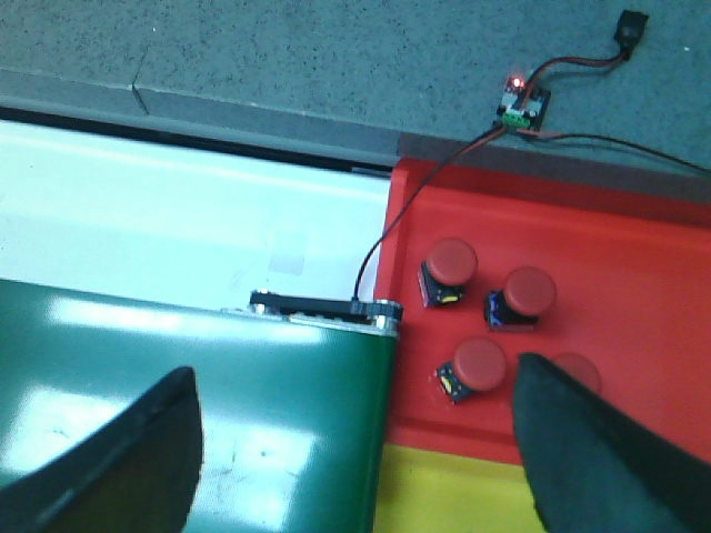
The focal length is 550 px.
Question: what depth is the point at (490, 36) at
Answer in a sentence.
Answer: Seen from the camera, the point at (490, 36) lies at a depth of 0.462 meters.

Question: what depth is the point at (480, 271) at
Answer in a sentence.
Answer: Seen from the camera, the point at (480, 271) lies at a depth of 0.488 meters.

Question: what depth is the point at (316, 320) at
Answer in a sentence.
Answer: Seen from the camera, the point at (316, 320) lies at a depth of 0.396 meters.

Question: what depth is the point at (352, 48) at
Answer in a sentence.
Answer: Seen from the camera, the point at (352, 48) lies at a depth of 0.457 meters.

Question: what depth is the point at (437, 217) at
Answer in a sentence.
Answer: Seen from the camera, the point at (437, 217) lies at a depth of 0.505 meters.

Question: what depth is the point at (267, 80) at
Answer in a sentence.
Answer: Seen from the camera, the point at (267, 80) lies at a depth of 0.442 meters.

